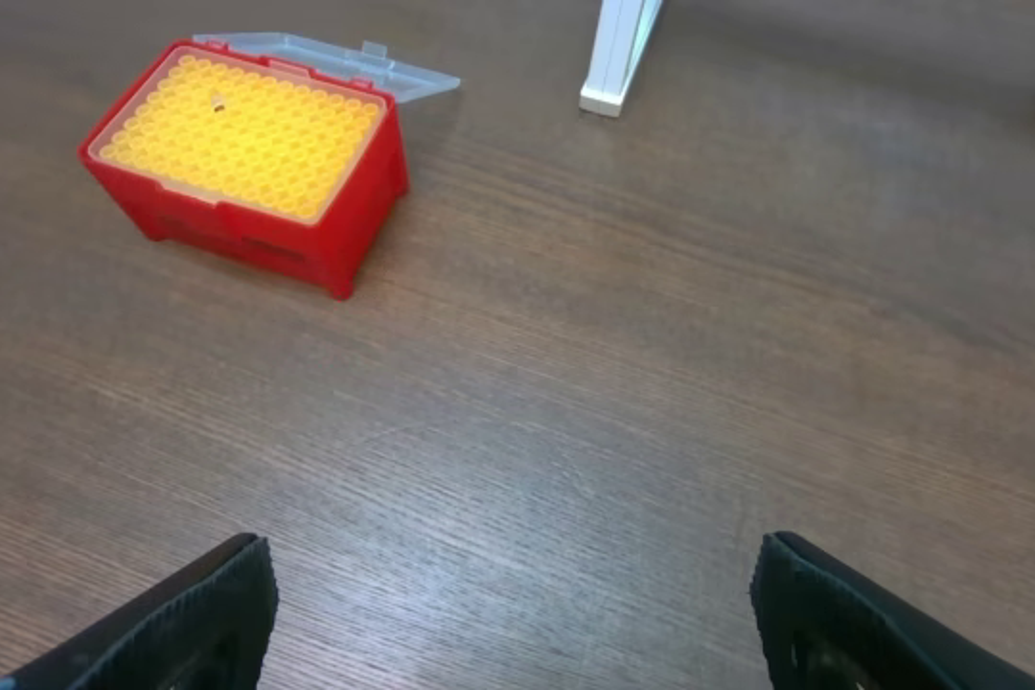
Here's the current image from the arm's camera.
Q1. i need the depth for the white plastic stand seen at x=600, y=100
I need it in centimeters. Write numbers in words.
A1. thirty-seven centimetres

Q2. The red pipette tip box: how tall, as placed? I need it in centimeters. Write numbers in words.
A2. six centimetres

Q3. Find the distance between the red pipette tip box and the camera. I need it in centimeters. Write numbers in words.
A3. twenty-eight centimetres

